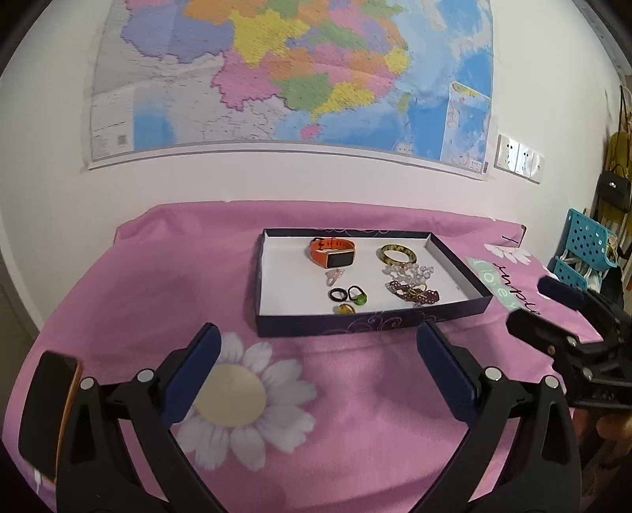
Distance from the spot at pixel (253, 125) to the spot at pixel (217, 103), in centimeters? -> approximately 8.2 centimetres
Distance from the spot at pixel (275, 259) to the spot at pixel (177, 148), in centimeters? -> approximately 29.0 centimetres
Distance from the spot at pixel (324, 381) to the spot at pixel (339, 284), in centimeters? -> approximately 14.3 centimetres
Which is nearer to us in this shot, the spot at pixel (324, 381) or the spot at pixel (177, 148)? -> the spot at pixel (324, 381)
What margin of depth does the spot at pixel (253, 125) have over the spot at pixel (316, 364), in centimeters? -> approximately 16.8 centimetres
